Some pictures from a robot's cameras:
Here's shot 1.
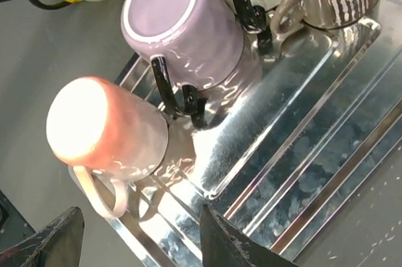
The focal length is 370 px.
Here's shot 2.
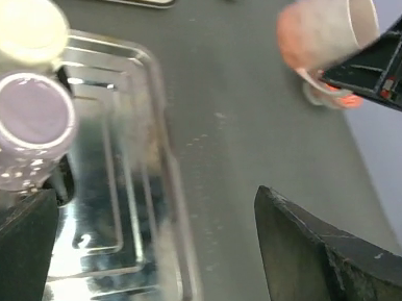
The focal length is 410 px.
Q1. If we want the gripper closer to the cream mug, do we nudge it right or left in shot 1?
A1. Left

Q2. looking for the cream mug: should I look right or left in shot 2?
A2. Right

